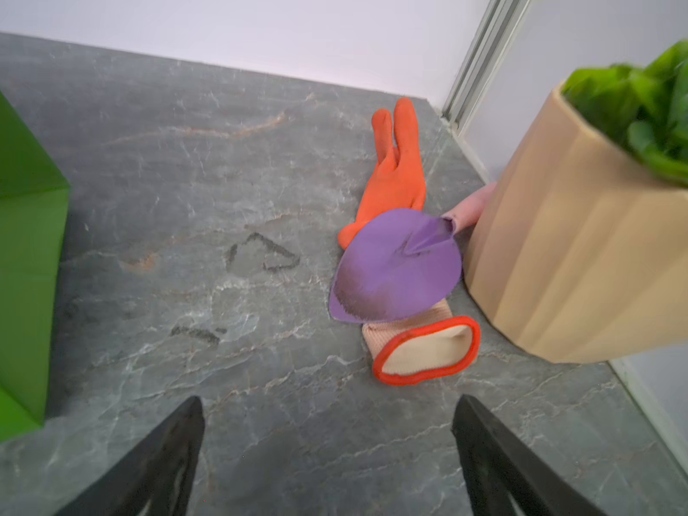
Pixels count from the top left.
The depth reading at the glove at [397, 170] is 9.5 inches.
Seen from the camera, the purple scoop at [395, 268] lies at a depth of 7.8 inches.
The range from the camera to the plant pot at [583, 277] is 6.3 inches.
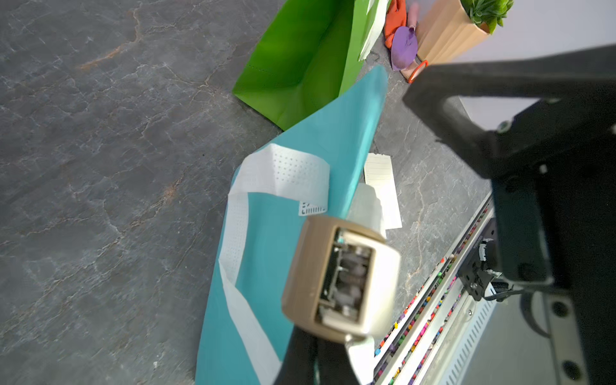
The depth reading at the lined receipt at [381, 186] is 16.0 inches.
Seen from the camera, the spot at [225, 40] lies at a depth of 13.2 inches.
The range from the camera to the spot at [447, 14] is 17.5 inches.
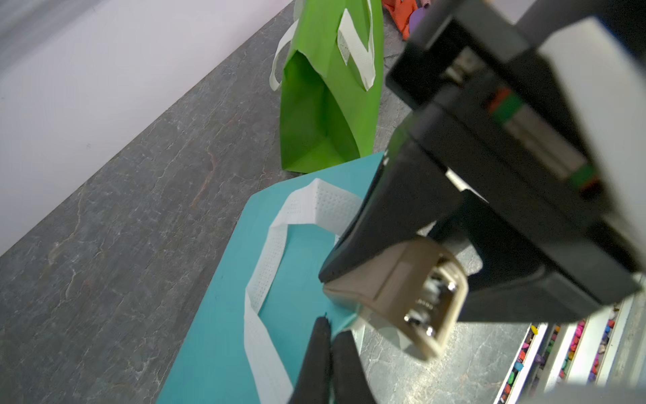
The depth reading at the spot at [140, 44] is 15.3 inches.
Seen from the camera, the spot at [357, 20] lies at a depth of 9.7 inches.
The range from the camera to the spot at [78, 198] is 16.1 inches.
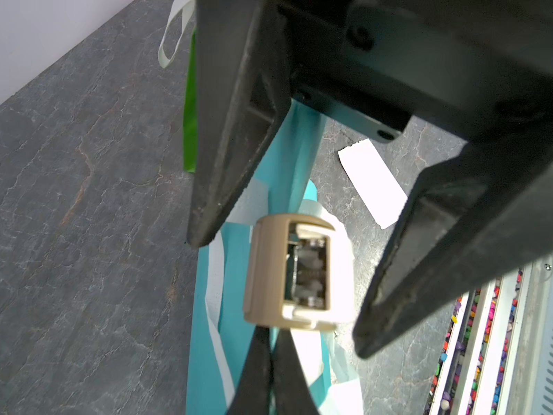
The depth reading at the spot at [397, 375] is 12.2 inches.
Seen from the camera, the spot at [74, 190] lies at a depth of 12.1 inches.
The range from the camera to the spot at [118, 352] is 10.5 inches.
